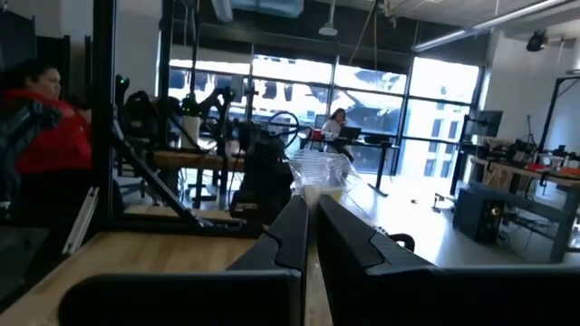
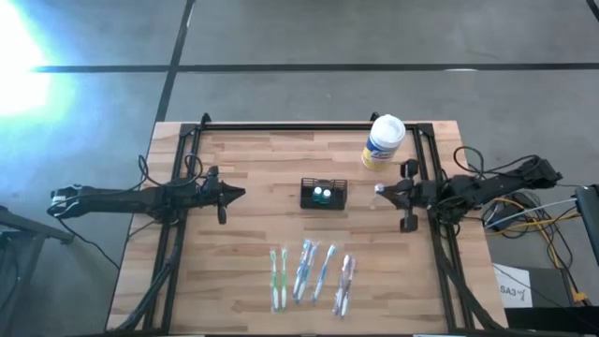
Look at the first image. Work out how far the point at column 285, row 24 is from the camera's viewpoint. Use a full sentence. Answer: The depth at the point at column 285, row 24 is 4.38 m.
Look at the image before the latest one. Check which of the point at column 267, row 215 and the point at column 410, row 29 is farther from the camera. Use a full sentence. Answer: Of the two, the point at column 267, row 215 and the point at column 410, row 29, the farther is the point at column 410, row 29.
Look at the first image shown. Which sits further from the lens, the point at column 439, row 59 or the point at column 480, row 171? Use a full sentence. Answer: Comparing the point at column 480, row 171 with the point at column 439, row 59, the object at greater depth is the point at column 439, row 59.
